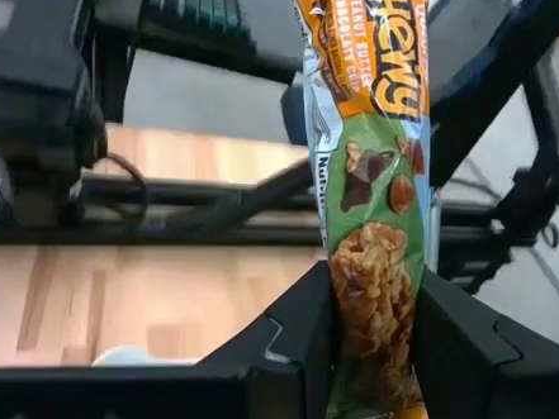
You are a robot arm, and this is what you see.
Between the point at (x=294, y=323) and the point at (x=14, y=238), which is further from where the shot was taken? the point at (x=14, y=238)
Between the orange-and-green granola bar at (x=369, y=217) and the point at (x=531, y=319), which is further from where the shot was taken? the point at (x=531, y=319)
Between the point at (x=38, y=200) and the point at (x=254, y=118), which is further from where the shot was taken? the point at (x=254, y=118)
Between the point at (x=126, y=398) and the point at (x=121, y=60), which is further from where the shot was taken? the point at (x=121, y=60)
